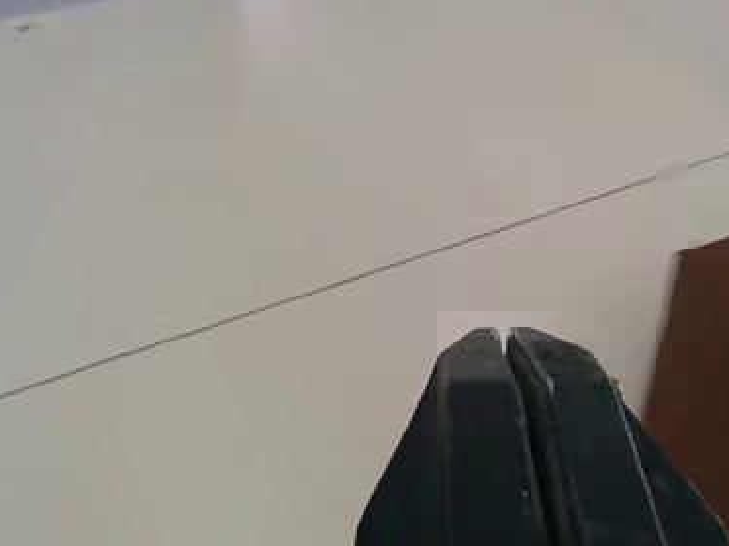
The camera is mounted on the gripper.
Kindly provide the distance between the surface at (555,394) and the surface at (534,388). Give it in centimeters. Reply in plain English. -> Going straight from the surface at (555,394) to the surface at (534,388) covers 0.3 cm.
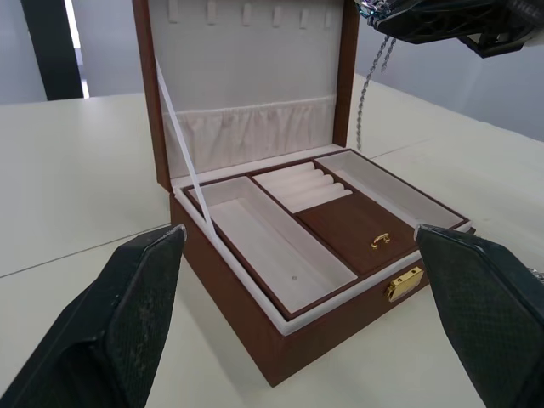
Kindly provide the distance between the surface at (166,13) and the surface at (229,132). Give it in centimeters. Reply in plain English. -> Going straight from the surface at (166,13) to the surface at (229,132) covers 11.6 cm.
